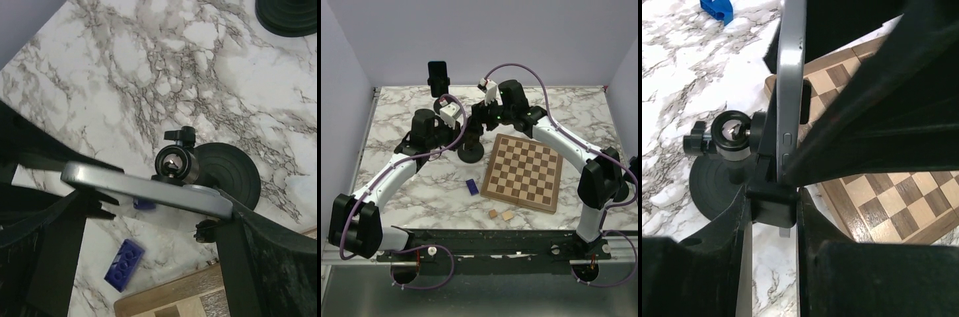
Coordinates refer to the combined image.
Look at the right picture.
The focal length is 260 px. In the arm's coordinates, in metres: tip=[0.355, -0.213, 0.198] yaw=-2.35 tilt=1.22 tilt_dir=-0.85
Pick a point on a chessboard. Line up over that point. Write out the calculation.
Chessboard: pixel (893, 191)
Spot straight below the gripper: (778, 194)
Offset right in the image ≈ 0.170 m
Offset up in the image ≈ 0.040 m
Image right, in the arm's axes = (cos(yaw), sin(yaw)) = (cos(-2.35), sin(-2.35)) = (-0.703, -0.711)
Image up, in the arm's axes = (-sin(yaw), cos(yaw)) = (0.711, -0.703)
Move = offset right × image right + offset up × image up = 0.170 × (-0.703, -0.711) + 0.040 × (0.711, -0.703) = (-0.091, -0.149) m
New position = tip + move = (0.355, -0.213) + (-0.091, -0.149) = (0.264, -0.362) m
Length of the move = √((-0.091)² + (-0.149)²) = 0.175 m
Lined up before moving (within 0.02 m)? 0.175 ≥ 0.02, so no
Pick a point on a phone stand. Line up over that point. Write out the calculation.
Phone stand: pixel (733, 135)
Spot straight below the gripper: (778, 194)
Offset right in the image ≈ -0.027 m
Offset up in the image ≈ 0.033 m
Image right, in the arm's axes = (cos(yaw), sin(yaw)) = (cos(-2.35), sin(-2.35)) = (-0.703, -0.711)
Image up, in the arm's axes = (-sin(yaw), cos(yaw)) = (0.711, -0.703)
Move = offset right × image right + offset up × image up = -0.027 × (-0.703, -0.711) + 0.033 × (0.711, -0.703) = (0.042, -0.004) m
New position = tip + move = (0.355, -0.213) + (0.042, -0.004) = (0.397, -0.217) m
Length of the move = √(0.042² + (-0.004)²) = 0.042 m
Lined up before moving (within 0.02 m)? 0.042 ≥ 0.02, so no
